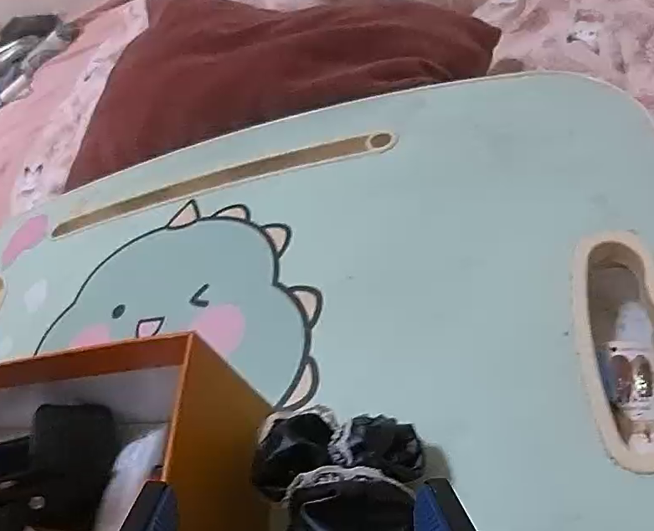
Question: Can you tell how far the dark red pillow at (296, 39) is from the camera (inches)? Round it.
Answer: 14

Question: Can you see whether the point at (81, 386) or the point at (254, 324) is farther from the camera?
Answer: point at (254, 324)

Question: Measured from the camera, is the table at (463, 257) farther than the point at (305, 0)? Write 1 for yes and 0 for no.
Answer: 0

Question: Would the point at (552, 24) be farther from the viewpoint than the point at (400, 207)? Write 1 for yes and 0 for no.
Answer: 1

Question: Estimate the distance between the camera and the point at (346, 275). (Unit: inches) Round it.
Answer: 10

Question: Roughly how far is the point at (552, 24) from the dark red pillow at (296, 39) in the actual scene (inches)? Round it.
Answer: 13

Question: distance from camera to the point at (162, 512) (inches)? Round it.
Answer: 4

